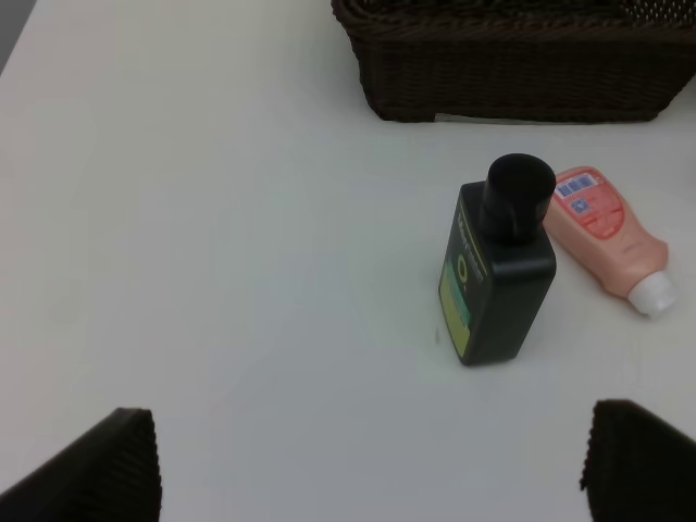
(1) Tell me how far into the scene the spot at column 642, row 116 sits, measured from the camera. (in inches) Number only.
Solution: 20.8
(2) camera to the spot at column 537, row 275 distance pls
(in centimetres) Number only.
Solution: 33.0
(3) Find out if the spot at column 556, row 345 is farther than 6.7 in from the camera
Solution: yep
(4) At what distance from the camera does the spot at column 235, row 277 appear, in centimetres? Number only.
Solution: 43.8
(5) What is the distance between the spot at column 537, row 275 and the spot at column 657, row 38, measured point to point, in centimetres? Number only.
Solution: 22.3
